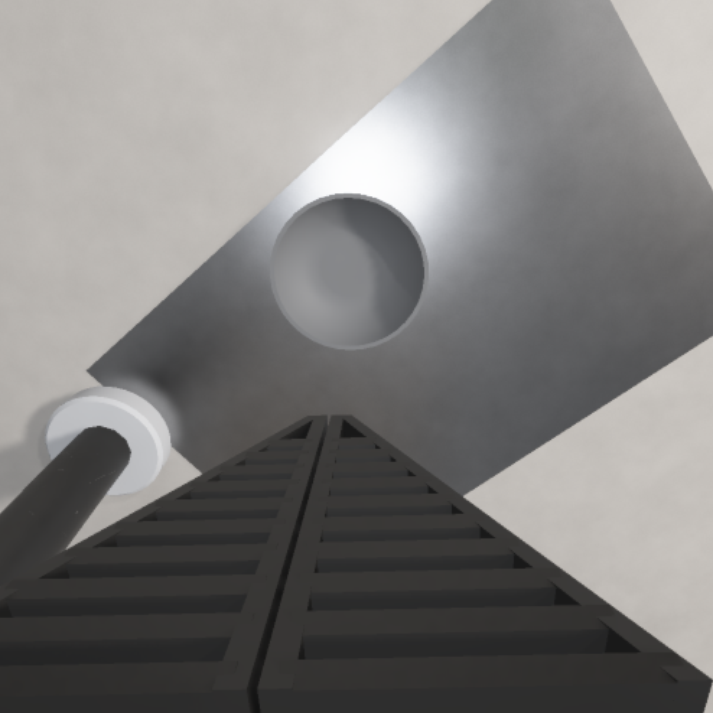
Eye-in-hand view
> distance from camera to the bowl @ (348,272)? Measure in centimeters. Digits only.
36.7
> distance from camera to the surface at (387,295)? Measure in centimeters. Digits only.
37.0
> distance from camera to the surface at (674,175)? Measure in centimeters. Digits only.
34.1
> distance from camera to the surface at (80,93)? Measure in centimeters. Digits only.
33.3
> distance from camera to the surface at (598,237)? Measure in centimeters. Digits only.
35.7
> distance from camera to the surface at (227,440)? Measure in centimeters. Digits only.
42.5
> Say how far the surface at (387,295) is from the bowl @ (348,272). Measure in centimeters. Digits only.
3.2
